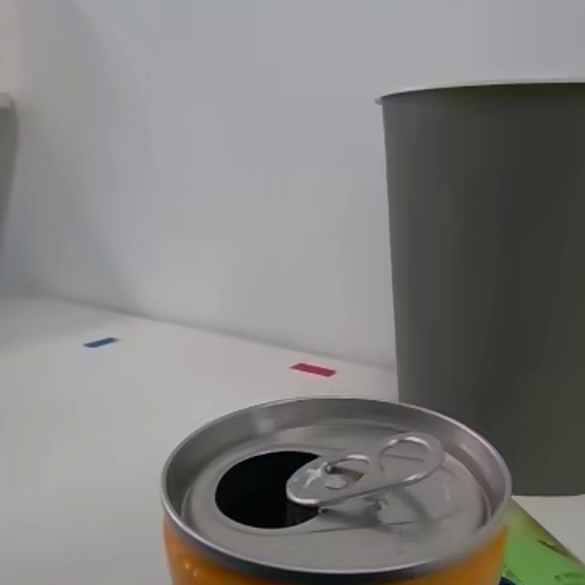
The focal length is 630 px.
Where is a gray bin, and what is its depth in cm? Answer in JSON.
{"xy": [537, 271], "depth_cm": 33.0}
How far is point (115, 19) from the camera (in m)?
0.669
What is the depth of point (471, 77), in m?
0.483
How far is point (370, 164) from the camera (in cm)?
55.6
